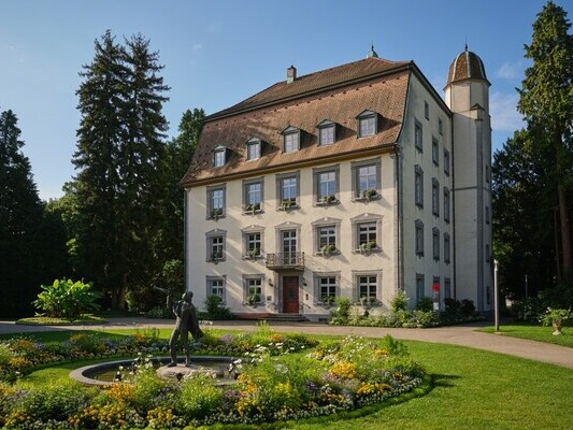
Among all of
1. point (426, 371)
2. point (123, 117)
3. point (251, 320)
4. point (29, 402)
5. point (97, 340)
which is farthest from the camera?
point (123, 117)

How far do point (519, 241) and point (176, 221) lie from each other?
28.4 metres

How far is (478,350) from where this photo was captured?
16.0 metres

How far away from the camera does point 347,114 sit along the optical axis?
31211 millimetres

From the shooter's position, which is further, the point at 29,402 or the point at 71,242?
the point at 71,242

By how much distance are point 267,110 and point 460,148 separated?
43.6 feet

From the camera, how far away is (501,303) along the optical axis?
1776 inches

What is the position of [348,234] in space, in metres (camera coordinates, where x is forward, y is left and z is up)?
(30.08, -3.41, -1.09)

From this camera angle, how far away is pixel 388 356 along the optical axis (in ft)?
39.0

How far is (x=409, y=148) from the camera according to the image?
2987cm

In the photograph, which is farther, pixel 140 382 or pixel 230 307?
pixel 230 307

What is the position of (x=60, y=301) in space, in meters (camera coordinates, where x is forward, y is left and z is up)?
(29.26, 12.12, -4.64)

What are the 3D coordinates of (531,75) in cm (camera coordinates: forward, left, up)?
(3517, -1561, 887)

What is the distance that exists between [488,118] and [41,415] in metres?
36.7

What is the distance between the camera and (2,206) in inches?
1595

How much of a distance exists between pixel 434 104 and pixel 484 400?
27670 millimetres

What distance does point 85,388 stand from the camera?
886 centimetres

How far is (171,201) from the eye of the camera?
46.4 m

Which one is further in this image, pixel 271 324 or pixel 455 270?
pixel 455 270

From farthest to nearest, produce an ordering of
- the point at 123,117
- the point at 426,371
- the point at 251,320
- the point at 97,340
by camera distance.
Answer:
the point at 123,117 > the point at 251,320 > the point at 97,340 > the point at 426,371

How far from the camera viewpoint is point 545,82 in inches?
1332

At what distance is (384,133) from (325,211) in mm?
5400

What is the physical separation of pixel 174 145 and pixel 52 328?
26.9m
